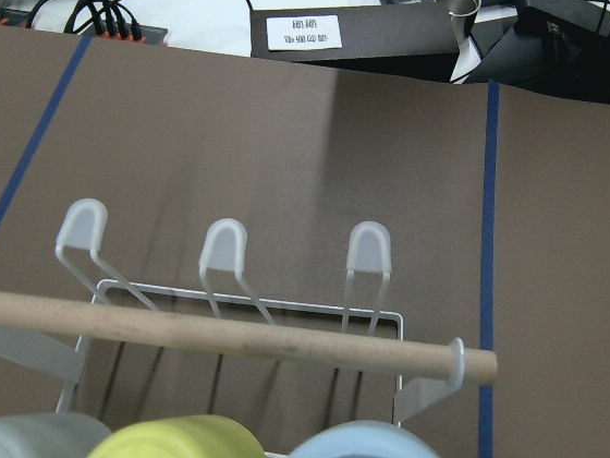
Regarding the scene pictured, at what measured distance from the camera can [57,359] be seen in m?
0.326

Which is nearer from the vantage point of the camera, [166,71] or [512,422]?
[512,422]

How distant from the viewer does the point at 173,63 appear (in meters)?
0.488

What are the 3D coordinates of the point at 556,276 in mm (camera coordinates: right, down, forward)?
(199, 38, 393)

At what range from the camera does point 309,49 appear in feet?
1.777

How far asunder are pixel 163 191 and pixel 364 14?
312 mm

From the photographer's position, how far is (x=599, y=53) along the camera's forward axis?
1.647 ft

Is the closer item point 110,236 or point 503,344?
point 503,344

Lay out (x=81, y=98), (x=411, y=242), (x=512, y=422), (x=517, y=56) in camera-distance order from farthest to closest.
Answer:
1. (x=517, y=56)
2. (x=81, y=98)
3. (x=411, y=242)
4. (x=512, y=422)

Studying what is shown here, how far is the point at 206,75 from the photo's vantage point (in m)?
0.481

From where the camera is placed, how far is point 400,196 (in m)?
0.424

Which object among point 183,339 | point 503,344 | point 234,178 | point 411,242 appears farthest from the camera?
point 234,178

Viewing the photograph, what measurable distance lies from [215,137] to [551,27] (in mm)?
415

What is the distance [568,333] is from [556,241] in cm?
7.6

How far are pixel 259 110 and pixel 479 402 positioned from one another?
1.001 ft

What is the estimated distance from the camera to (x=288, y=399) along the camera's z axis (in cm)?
35.2

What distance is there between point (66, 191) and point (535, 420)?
1.328ft

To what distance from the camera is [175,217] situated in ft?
1.368

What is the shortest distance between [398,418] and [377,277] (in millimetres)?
108

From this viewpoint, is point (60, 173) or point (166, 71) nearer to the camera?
point (60, 173)

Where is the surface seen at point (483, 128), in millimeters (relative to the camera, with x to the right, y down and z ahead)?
(162, -92, 453)

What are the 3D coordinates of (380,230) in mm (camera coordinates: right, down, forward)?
(36, 1, 235)

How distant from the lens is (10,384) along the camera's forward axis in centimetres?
35.8
